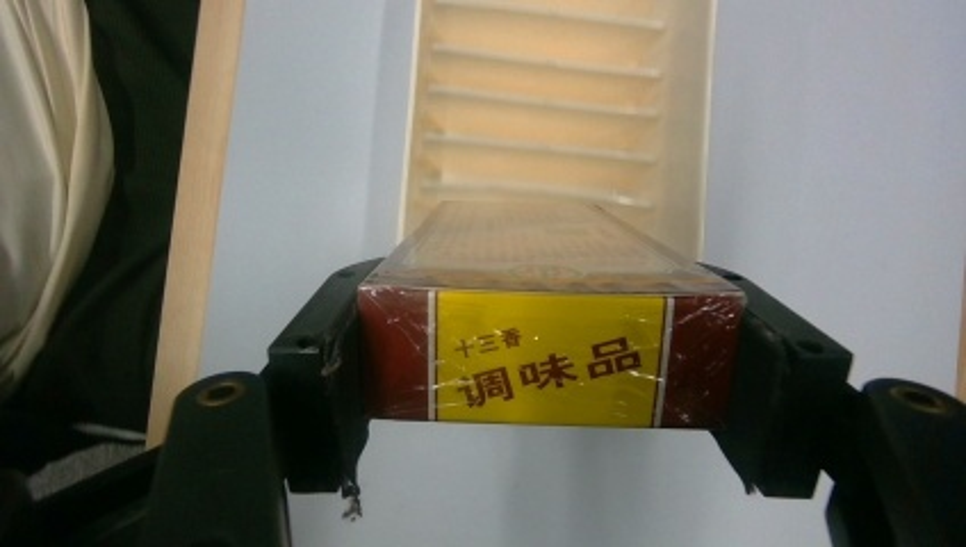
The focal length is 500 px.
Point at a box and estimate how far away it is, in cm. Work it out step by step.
Position in the image: (545, 322)
Opposite edges: (358, 307), (738, 319)
Size in the image = sqrt((738 - 358)^2 + (319 - 307)^2) = 380 px
True size ≈ 5.9 cm
Distance from the camera = focal length * true size / size in the image = 500 * 5.9 / 380 = 7.8 cm
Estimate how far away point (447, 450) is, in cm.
31.2
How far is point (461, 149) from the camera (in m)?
0.254
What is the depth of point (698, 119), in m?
0.234
